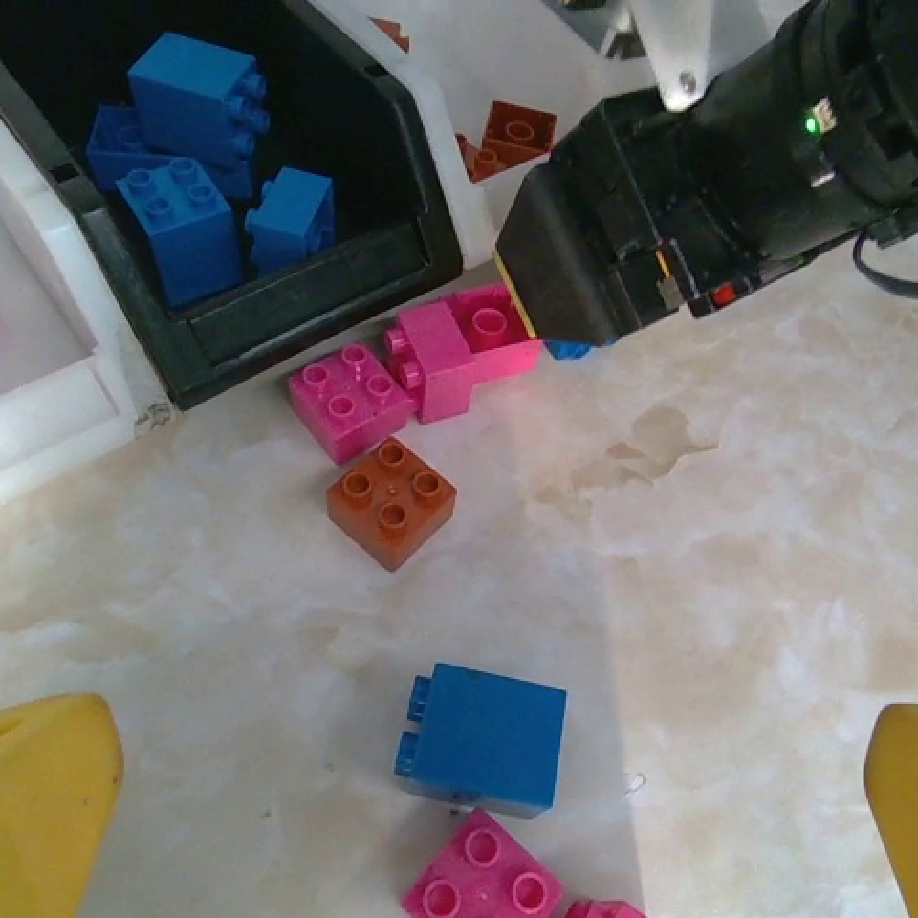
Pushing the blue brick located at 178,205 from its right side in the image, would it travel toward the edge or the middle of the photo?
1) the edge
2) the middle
1

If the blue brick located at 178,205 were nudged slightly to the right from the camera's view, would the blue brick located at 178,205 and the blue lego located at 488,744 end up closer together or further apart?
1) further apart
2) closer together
2

